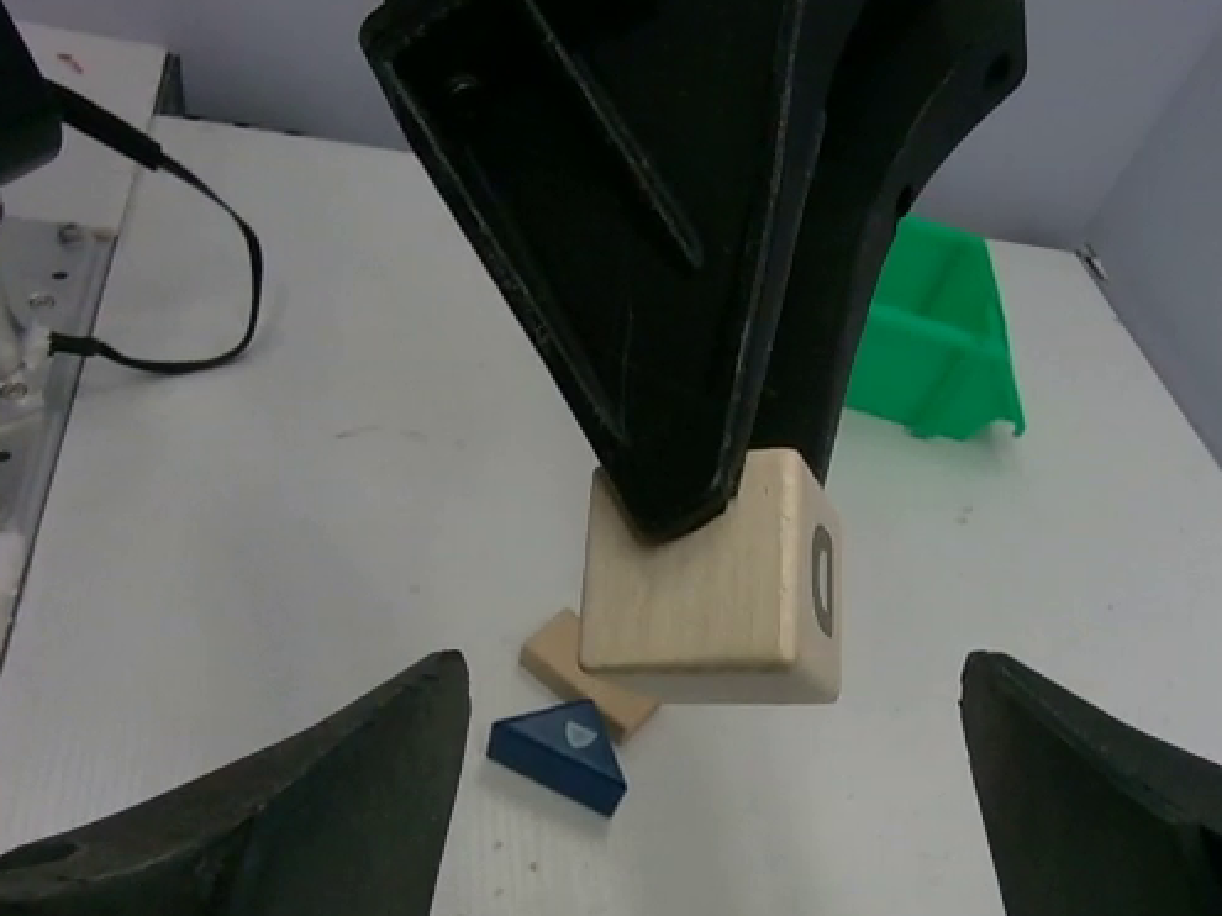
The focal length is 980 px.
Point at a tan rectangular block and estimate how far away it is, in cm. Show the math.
Location: (551, 648)
Endpoints: (540, 631), (633, 730)
Size in pixels = sqrt((633 - 540)^2 + (730 - 631)^2) = 136 px
Real size: about 6.0 cm
Distance from the camera = focal length * real size / size in pixels = 980 * 6.0 / 136 = 43.2 cm
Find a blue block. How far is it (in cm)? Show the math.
Location: (556, 746)
Endpoints: (514, 716), (617, 768)
Size in pixels = sqrt((617 - 514)^2 + (768 - 716)^2) = 115 px
Real size: about 4.5 cm
Distance from the camera = focal length * real size / size in pixels = 980 * 4.5 / 115 = 38.3 cm
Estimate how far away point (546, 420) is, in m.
0.53
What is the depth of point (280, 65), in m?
0.66
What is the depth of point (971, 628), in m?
0.52
